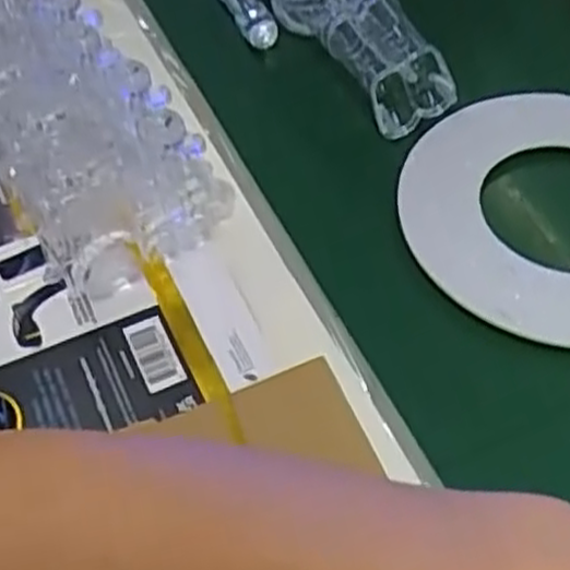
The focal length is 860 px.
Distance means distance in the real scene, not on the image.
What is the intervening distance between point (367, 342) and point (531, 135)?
6.43 inches

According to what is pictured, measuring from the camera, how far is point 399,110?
0.536 meters

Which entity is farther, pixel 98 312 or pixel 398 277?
pixel 398 277

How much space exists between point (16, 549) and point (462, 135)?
366 mm

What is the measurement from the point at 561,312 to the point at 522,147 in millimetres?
124

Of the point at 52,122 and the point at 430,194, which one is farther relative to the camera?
the point at 430,194

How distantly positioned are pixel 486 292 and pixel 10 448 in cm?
26.4

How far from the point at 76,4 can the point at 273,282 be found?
18.9 centimetres

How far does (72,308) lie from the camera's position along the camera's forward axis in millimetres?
460

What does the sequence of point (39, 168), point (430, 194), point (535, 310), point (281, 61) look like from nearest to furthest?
point (39, 168), point (535, 310), point (430, 194), point (281, 61)

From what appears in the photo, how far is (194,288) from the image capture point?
48.2 centimetres

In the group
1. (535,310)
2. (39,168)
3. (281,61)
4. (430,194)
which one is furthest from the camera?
(281,61)

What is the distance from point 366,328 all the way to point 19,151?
0.760 ft

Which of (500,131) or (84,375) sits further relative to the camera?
(500,131)

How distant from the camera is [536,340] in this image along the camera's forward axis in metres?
0.443

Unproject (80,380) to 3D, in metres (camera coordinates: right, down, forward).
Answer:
(-0.102, 0.048, 0.434)

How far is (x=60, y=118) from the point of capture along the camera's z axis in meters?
0.415

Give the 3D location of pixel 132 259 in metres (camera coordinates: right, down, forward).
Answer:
(-0.080, -0.013, 0.457)

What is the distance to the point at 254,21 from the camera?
22.71 inches

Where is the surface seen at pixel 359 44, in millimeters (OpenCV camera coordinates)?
(48, -154, 548)

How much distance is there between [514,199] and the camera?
1.654 feet

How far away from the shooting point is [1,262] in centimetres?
47.6

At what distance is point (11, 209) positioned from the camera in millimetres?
479
